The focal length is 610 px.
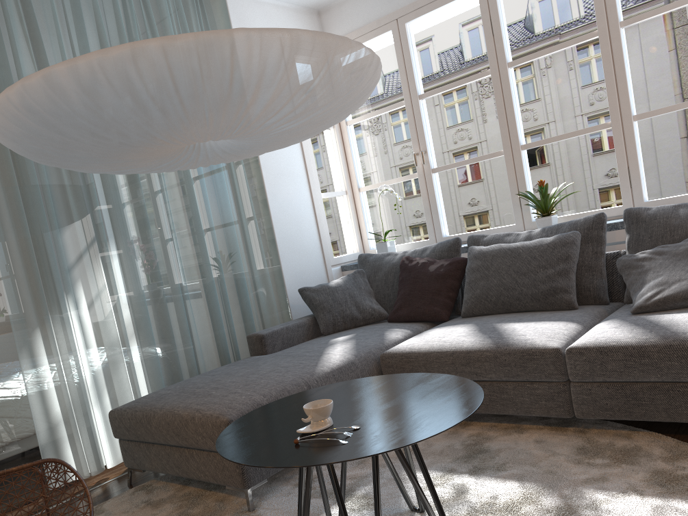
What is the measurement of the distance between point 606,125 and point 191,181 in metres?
2.53

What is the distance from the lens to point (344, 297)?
154 inches

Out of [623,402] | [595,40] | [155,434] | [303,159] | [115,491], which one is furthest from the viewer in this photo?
[595,40]

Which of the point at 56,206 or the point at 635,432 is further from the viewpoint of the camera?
the point at 56,206

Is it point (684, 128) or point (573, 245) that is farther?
point (684, 128)

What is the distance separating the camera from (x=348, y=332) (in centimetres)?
368

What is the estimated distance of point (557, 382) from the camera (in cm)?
250

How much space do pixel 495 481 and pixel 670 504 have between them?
0.60 meters

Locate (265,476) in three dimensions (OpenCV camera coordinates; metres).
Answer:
(-0.32, 0.90, 2.44)

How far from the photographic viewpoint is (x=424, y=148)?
4.48 meters

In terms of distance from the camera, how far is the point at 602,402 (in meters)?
2.38

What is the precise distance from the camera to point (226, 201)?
13.0 feet

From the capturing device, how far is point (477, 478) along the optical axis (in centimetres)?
227

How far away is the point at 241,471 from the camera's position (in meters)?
2.37

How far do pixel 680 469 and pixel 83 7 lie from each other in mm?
3577

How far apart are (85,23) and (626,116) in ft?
10.1

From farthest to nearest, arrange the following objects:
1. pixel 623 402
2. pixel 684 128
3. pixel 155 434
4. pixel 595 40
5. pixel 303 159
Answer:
pixel 595 40
pixel 684 128
pixel 303 159
pixel 155 434
pixel 623 402

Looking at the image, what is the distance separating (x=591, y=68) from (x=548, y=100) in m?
4.47

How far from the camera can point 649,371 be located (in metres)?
2.25

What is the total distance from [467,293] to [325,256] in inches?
57.0

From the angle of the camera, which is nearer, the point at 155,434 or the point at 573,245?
the point at 155,434

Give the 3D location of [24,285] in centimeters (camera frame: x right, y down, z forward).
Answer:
(-155, 14, 294)

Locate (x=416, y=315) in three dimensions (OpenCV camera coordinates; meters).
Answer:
(0.43, 0.34, 3.60)
